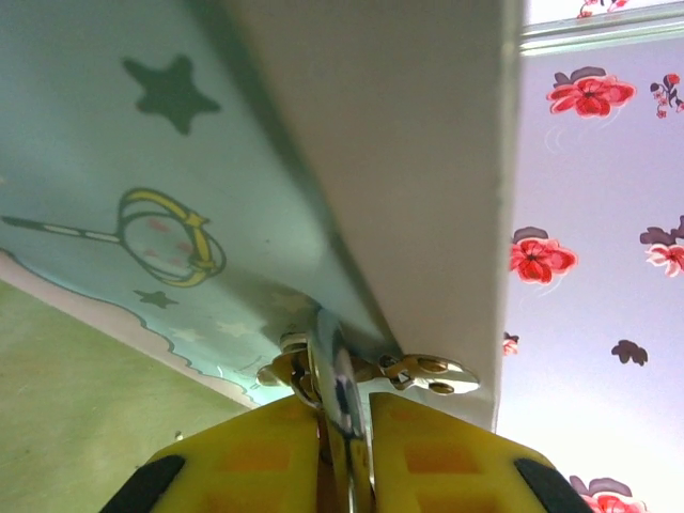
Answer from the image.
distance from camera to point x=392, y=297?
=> 7.3 cm.
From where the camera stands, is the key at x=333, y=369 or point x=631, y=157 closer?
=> The key at x=333, y=369.
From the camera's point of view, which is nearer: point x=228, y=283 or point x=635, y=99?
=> Point x=228, y=283.
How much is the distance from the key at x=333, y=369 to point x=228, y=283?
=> 2.5 cm.
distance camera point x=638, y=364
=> 56.9 cm.
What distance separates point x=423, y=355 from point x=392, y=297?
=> 2.0 cm.
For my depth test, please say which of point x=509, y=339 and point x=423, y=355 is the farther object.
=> Point x=509, y=339.
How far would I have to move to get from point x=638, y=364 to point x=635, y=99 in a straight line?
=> 39.6 cm.
